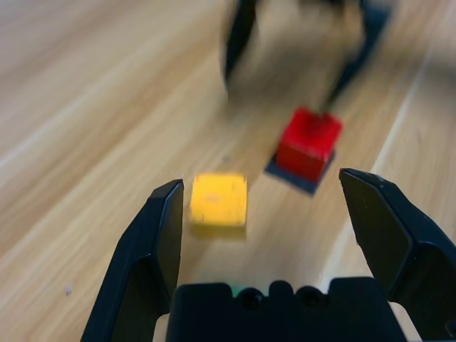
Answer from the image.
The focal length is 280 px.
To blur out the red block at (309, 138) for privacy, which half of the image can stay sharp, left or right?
left
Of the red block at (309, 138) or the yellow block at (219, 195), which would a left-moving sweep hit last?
the yellow block
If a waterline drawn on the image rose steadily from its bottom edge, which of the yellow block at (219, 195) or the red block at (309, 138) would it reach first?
the yellow block
